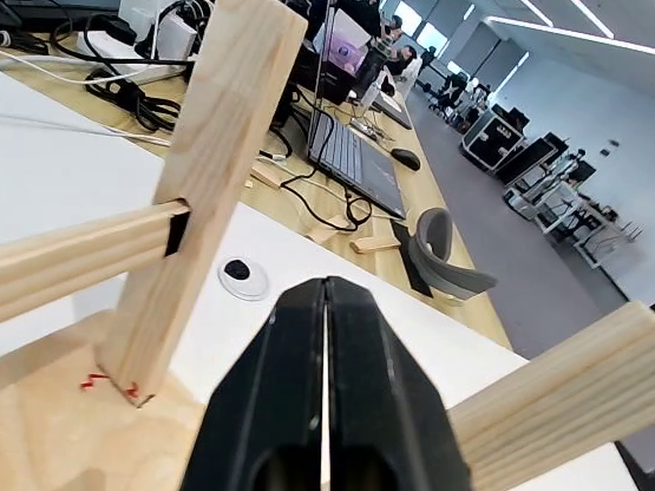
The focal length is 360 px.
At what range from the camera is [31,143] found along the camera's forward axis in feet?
1.14

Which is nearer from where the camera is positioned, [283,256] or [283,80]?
[283,80]

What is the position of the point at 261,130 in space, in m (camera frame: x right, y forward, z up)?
(-0.031, 0.172, 0.054)

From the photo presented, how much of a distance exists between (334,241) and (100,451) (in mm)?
390

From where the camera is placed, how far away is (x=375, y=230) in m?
0.63

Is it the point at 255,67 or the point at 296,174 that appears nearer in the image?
the point at 255,67

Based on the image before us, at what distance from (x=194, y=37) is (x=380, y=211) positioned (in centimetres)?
42.7

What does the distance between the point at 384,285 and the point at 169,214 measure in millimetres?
373

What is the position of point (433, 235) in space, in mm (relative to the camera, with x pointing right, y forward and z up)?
(191, 648, 18)

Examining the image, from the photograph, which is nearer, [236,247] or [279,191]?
[236,247]

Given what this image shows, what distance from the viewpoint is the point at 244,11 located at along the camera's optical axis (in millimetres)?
153

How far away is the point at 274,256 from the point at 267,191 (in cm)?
15.3

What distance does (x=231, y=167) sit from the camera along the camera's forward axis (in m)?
0.17

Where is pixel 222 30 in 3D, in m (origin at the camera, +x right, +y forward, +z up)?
(-0.045, 0.157, 0.091)

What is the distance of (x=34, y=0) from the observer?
540mm

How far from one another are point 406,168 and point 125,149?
76.1 cm

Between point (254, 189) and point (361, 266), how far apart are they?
0.19 m

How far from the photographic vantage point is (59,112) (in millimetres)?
403

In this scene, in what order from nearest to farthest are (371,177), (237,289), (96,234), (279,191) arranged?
(96,234), (237,289), (279,191), (371,177)

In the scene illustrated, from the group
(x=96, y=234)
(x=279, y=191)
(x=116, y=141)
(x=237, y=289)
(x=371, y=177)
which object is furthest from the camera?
(x=371, y=177)

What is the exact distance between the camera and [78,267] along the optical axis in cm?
13.8

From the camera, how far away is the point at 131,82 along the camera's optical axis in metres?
0.49

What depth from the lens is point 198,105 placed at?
0.555 feet
